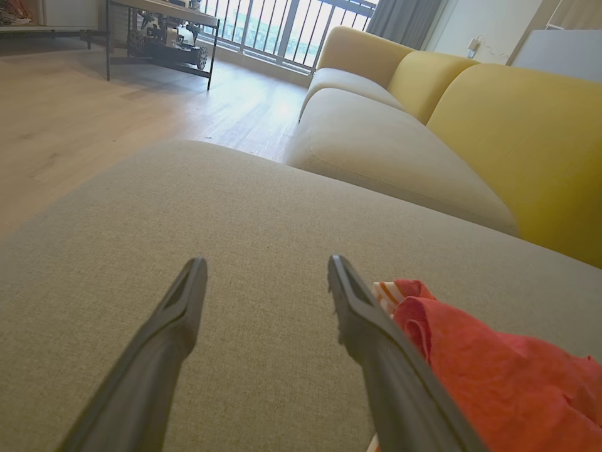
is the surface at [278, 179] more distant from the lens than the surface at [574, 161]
No
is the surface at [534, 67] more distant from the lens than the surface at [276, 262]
Yes
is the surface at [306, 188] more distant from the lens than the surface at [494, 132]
No
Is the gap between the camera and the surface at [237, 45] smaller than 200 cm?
No
